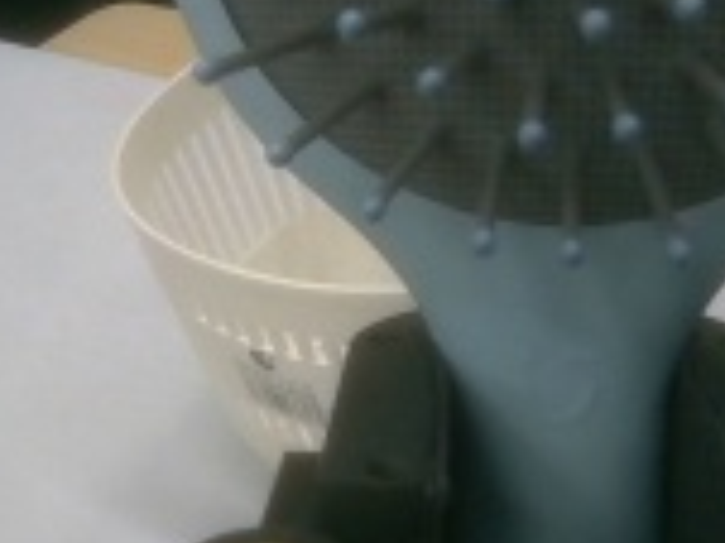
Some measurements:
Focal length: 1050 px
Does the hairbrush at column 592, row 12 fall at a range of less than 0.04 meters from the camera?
no
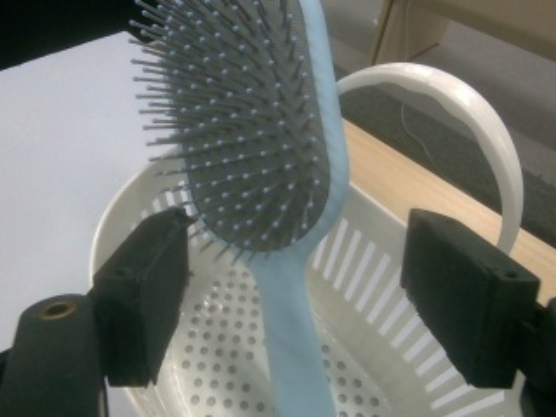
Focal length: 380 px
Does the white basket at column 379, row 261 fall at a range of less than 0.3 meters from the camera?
yes
